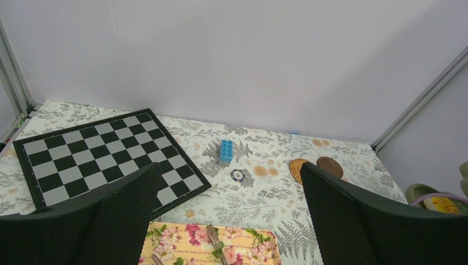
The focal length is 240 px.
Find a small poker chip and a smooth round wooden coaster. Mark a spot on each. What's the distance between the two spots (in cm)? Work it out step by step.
Small poker chip: at (238, 176), depth ≈ 63.9 cm
Smooth round wooden coaster: at (327, 164), depth ≈ 76.7 cm
Gap in the image plane ≈ 29.2 cm
Depth gap = 76.7 - 63.9 = 12.8 cm
Straight-line distance = √(gap in the image plane² + depth gap²) = √(29.2² + 12.8²) = 31.9 cm
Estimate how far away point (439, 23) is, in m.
0.623
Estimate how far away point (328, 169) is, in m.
0.753
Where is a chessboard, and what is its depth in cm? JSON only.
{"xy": [75, 158], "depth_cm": 51.9}
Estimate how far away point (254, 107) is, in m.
0.751
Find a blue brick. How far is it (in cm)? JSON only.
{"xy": [224, 155], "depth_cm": 62.9}
